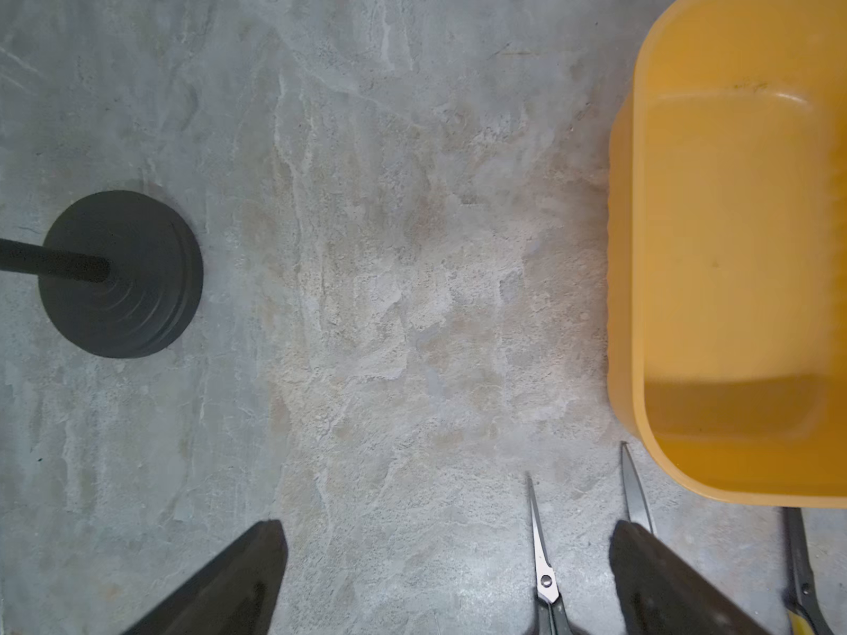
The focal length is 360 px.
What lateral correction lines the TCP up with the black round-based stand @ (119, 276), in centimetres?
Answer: 21.9 cm left
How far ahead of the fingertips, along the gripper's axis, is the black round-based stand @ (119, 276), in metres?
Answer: ~0.163 m
